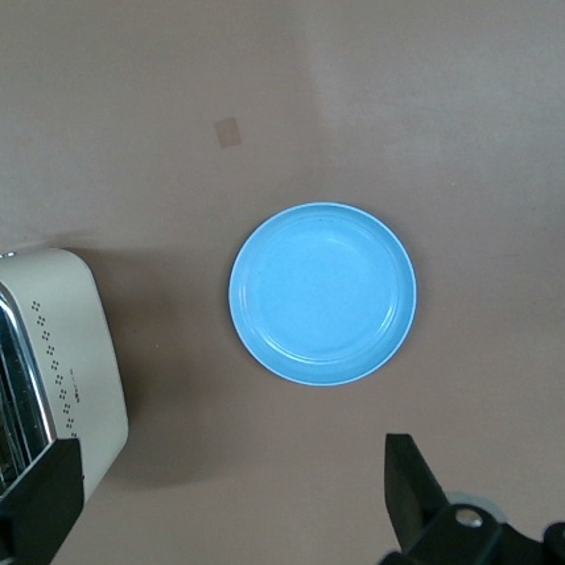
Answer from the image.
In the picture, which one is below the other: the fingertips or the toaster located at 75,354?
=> The fingertips
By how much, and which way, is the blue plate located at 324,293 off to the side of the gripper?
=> Right by 6.9 centimetres
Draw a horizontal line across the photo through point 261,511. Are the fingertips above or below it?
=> Above
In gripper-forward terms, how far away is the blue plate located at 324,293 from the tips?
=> 39.5 centimetres
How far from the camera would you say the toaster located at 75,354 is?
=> 47.5 centimetres
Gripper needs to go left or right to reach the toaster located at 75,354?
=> Left
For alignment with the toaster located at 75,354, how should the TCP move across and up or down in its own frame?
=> Left by 17.1 centimetres / down by 5.9 centimetres
